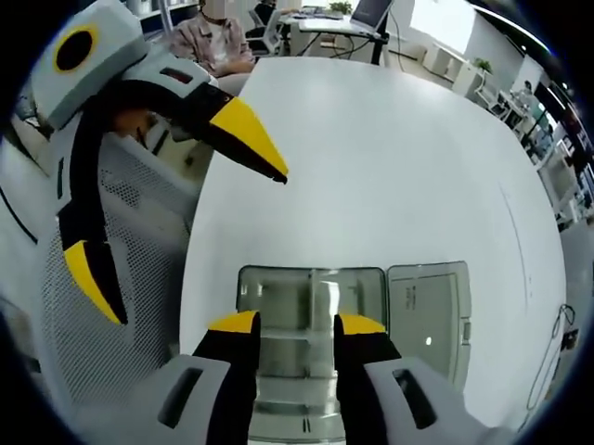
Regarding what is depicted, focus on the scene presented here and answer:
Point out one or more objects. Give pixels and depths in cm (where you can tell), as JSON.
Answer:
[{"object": "pale clear divider", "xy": [321, 307]}, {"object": "box", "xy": [279, 296], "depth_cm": 17.9}]

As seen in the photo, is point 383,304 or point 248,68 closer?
point 383,304

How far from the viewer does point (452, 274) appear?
0.155m

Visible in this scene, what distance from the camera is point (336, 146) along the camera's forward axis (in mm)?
258

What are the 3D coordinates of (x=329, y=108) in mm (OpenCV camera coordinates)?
(57, -212, 301)

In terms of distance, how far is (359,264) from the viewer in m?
0.191

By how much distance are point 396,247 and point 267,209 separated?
15.1 cm

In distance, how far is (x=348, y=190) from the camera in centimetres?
22.7

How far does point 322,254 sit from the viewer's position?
0.644 ft

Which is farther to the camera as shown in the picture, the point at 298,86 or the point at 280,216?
the point at 298,86

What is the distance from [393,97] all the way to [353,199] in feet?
1.055

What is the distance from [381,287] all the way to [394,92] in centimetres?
46.0

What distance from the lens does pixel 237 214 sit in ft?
0.706

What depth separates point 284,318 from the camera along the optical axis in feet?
0.558

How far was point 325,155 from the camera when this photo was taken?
0.823 feet

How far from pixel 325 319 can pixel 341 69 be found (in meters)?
0.560

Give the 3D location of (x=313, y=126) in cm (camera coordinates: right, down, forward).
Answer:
(2.4, -15.6, 27.7)

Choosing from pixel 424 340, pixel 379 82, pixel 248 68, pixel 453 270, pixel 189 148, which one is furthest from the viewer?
pixel 189 148
